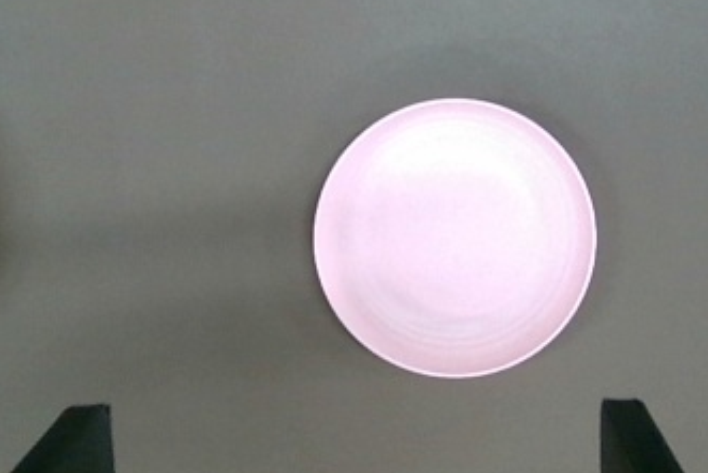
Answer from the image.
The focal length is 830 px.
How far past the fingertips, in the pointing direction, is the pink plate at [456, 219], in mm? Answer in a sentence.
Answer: For the fingertips to be even with the pink plate at [456, 219], the arm must advance 421 mm.
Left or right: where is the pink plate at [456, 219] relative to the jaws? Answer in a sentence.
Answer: The pink plate at [456, 219] is positioned to the gripper's right.
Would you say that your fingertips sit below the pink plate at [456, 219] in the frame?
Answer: Yes.
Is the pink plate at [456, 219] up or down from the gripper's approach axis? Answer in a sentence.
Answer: In the gripper frame, pointing straight at the pink plate at [456, 219] requires the gripper to move down.
